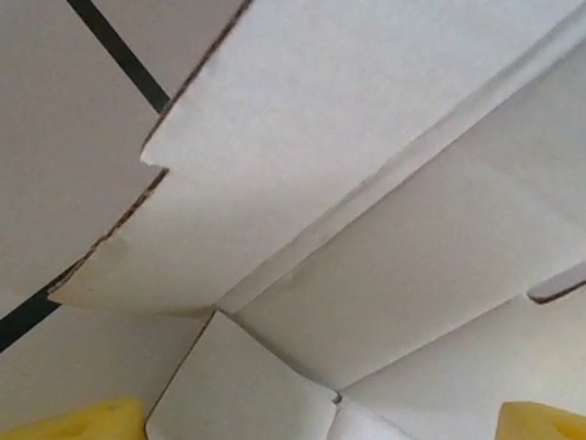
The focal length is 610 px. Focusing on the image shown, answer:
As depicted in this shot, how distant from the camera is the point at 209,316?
10.8 cm

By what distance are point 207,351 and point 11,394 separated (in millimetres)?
31

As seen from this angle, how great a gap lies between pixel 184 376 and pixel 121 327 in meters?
0.01

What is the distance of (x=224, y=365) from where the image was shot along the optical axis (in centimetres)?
10.7

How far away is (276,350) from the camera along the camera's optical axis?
11.2 cm

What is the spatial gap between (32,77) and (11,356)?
0.05 meters

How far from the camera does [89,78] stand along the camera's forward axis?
4.31 inches

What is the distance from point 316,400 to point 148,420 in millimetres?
31

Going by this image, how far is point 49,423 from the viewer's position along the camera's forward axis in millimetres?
84

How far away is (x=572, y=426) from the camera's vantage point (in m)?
0.08

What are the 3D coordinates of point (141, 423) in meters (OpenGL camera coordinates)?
(-0.023, -0.031, -0.093)

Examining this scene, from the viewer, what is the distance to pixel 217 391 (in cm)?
10.5

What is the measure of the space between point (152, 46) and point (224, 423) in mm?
71

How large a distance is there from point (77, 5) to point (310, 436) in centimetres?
9.0

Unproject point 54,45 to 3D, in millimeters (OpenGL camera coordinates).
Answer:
(-42, 31, -108)

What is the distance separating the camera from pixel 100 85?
0.11 m

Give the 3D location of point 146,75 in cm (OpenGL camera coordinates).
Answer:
(-2.7, 2.7, -11.5)

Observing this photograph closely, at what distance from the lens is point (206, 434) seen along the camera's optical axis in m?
0.10
